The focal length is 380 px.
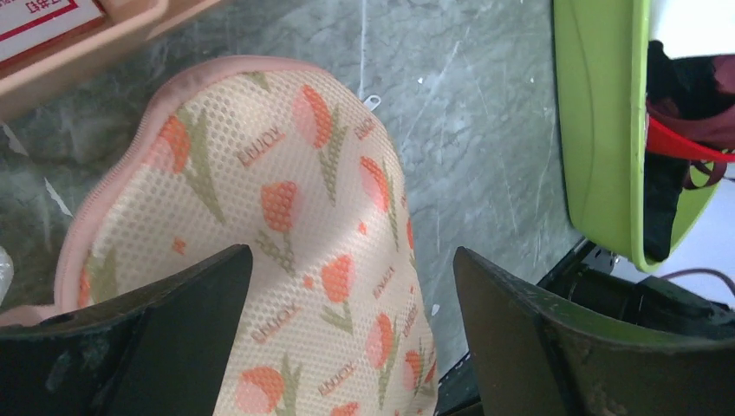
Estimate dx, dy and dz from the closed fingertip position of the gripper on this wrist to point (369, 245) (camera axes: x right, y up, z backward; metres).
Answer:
(0.008, 0.000, -0.038)

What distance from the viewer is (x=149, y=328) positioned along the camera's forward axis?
3.20 inches

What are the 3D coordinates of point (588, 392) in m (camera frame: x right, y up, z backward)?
(0.037, -0.030, -0.061)

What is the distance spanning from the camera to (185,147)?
131 millimetres

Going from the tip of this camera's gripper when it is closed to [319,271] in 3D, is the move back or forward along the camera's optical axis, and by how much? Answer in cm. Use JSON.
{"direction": "forward", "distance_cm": 2.0}

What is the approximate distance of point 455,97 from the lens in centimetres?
27.9

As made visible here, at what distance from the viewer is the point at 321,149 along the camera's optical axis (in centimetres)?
17.0

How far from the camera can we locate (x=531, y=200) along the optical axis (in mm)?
366

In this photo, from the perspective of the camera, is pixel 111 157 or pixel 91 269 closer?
pixel 91 269

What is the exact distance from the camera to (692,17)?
0.265 meters

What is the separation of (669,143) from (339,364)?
13.21 inches

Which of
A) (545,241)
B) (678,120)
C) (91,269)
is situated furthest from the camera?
(545,241)

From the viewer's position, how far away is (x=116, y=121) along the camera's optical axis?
0.531 ft

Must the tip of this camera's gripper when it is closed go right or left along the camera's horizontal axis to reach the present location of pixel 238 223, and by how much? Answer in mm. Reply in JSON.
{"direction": "left", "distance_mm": 44}

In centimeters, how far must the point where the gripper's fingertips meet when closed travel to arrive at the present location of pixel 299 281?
3.1

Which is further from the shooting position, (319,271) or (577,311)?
(319,271)

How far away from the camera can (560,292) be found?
0.416 m

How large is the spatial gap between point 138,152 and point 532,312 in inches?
5.04

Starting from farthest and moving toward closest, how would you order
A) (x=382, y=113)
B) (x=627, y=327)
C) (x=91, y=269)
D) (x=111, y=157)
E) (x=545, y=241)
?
(x=545, y=241)
(x=382, y=113)
(x=111, y=157)
(x=91, y=269)
(x=627, y=327)

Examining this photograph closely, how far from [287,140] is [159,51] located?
7.3 cm

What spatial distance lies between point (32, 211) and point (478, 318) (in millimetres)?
178

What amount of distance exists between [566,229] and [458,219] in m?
0.190

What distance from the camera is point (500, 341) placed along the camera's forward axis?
99 millimetres

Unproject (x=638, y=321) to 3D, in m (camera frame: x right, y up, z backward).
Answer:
(0.267, -0.109, -0.363)

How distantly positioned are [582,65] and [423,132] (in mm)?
168

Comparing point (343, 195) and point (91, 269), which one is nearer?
point (91, 269)

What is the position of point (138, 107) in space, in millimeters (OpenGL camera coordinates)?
(-102, 46, -165)
